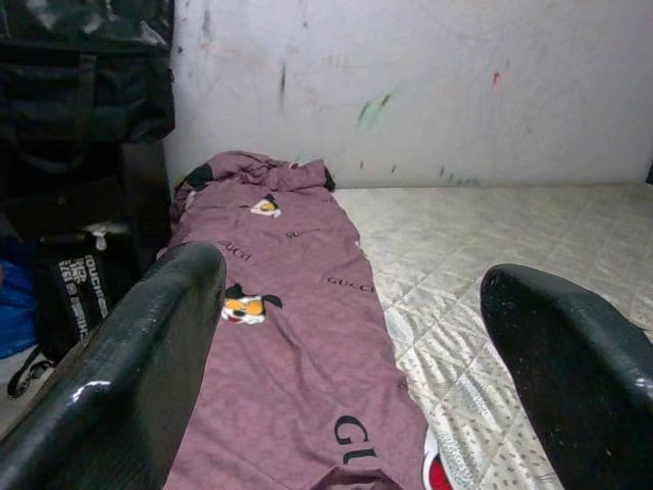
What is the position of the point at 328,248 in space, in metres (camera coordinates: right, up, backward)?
(-0.002, -0.010, -0.954)

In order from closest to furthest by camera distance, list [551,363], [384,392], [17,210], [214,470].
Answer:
1. [551,363]
2. [214,470]
3. [384,392]
4. [17,210]

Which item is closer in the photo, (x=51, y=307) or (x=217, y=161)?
(x=51, y=307)

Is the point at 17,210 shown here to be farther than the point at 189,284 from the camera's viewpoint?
Yes

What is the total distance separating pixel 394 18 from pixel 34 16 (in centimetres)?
99.3

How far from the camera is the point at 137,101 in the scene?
3.002 feet

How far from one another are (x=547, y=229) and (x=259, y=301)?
2.826ft

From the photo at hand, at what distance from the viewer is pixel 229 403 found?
0.54m

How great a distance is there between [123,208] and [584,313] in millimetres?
1109

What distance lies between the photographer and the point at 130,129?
925 mm

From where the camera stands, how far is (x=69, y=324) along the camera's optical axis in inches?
42.69

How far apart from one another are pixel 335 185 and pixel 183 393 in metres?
1.38

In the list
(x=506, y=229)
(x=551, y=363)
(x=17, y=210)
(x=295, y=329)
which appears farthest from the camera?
(x=506, y=229)

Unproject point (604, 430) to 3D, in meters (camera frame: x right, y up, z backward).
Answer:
(0.042, -0.028, -0.062)

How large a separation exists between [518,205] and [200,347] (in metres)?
1.41

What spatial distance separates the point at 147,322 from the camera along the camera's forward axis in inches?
2.56

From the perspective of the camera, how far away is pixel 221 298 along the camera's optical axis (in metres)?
0.11

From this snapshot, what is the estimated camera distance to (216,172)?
127.9cm

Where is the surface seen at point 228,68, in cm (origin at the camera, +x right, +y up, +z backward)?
(-30.5, 53.2, -125.3)

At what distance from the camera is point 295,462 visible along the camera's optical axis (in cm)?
45.7

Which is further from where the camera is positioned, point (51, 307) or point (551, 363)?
point (51, 307)

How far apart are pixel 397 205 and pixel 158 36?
0.84m

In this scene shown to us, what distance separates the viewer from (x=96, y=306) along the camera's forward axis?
110.7cm
